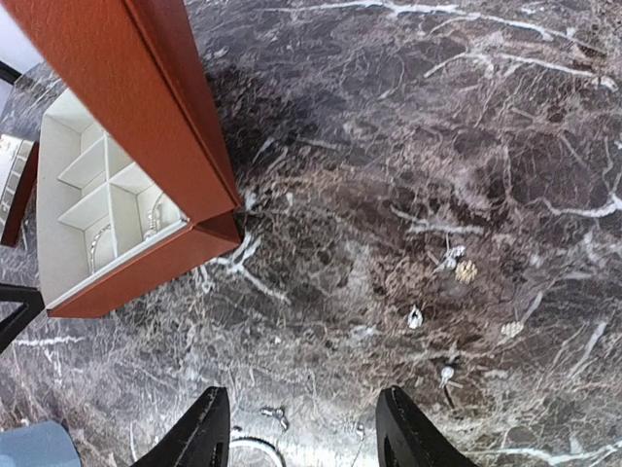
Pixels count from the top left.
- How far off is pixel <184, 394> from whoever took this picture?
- 22.5 cm from the camera.
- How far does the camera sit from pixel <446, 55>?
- 21.3 cm, roughly.
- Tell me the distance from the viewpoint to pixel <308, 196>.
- It's roughly 22.5 cm from the lens.
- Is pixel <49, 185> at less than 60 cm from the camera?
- yes
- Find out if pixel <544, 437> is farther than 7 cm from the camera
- yes
